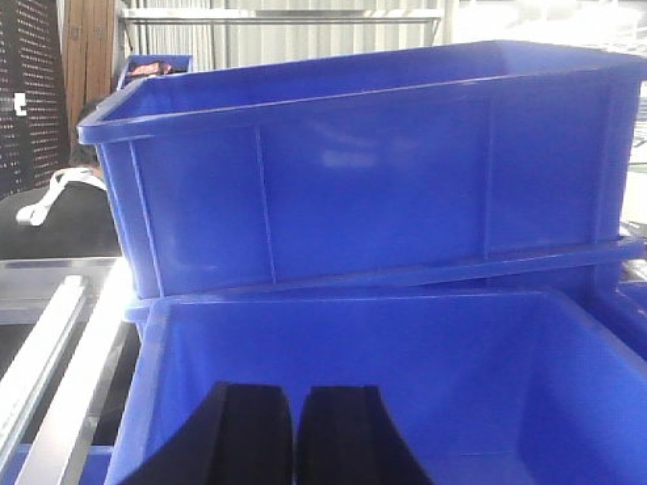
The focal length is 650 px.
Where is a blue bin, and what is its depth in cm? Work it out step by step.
Pixel: (299, 171)
Endpoints: (110, 192), (632, 134)
Apparent span = sqrt((632 - 110)**2 + (192 - 134)**2) = 525 px
True span ~ 43.1 cm
Distance = focal length * true span / apparent span = 650 * 43.1 / 525 = 53.4 cm
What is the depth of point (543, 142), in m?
0.532
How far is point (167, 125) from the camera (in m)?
0.501
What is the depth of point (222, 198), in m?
0.531
